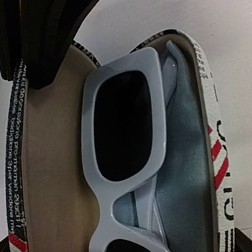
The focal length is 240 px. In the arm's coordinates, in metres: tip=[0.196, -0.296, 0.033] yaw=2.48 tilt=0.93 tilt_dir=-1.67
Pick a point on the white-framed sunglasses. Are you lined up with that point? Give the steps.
White-framed sunglasses: pixel (118, 194)
Spot straight below the gripper: (124, 248)
Gap right in the image ≈ -0.001 m
Gap up in the image ≈ 0.024 m
Image right, in the arm's axes = (cos(yaw), sin(yaw)) = (cos(2.48), sin(2.48)) = (-0.789, 0.614)
Image up, in the arm's axes = (-sin(yaw), cos(yaw)) = (-0.614, -0.789)
Move = gap right * image right + gap up * image up = -0.001 * (-0.789, 0.614) + 0.024 * (-0.614, -0.789) = (-0.014, -0.020) m
Goal = tip + move = (0.196, -0.296) + (-0.014, -0.020) = (0.182, -0.316) m
Length of the move = sqrt((-0.014)^2 + (-0.020)^2) = 0.024 m
Lined up (within 0.02 m)? 0.024 >= 0.02, so no
